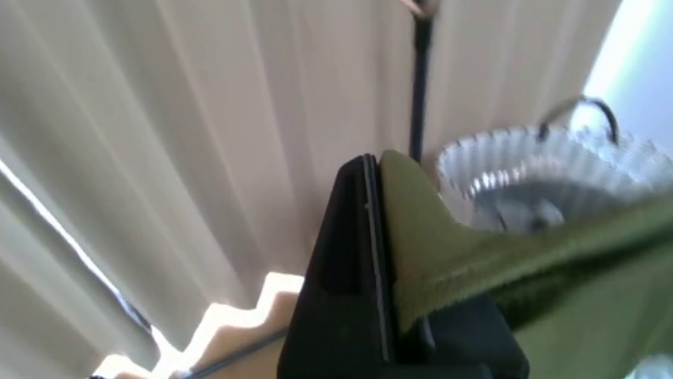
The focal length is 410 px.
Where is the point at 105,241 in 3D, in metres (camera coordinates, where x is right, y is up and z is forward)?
(-0.409, -0.091, 0.731)

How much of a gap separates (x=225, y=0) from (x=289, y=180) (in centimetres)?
36.4

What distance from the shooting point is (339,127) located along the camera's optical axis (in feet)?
2.801

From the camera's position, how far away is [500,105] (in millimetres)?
1038

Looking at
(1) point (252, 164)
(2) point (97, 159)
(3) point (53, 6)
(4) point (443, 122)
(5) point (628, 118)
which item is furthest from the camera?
(5) point (628, 118)

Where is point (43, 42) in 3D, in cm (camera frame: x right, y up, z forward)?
(-37.7, 19.0, 53.1)

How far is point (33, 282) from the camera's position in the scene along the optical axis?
76.5cm

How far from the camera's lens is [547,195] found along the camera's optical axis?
920mm

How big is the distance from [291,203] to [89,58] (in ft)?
1.493

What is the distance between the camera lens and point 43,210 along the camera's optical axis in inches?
25.23

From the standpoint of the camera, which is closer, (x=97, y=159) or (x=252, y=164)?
(x=97, y=159)

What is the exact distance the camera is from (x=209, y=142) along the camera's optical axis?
0.746 meters

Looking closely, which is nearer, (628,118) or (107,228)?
(107,228)

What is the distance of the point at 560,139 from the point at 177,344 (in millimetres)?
987

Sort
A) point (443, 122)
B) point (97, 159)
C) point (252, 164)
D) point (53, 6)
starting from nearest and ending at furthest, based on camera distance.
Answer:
point (53, 6)
point (97, 159)
point (252, 164)
point (443, 122)

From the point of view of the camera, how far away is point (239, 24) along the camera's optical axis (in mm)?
596

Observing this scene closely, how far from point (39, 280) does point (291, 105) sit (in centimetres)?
56.1

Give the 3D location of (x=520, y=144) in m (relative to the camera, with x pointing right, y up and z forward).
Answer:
(0.382, 0.095, 0.838)

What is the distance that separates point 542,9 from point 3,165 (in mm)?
1053

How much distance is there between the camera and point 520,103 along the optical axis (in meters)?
1.085

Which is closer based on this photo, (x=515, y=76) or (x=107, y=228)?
(x=107, y=228)

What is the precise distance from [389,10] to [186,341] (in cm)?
88.7

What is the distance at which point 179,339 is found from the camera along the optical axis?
99.9 centimetres
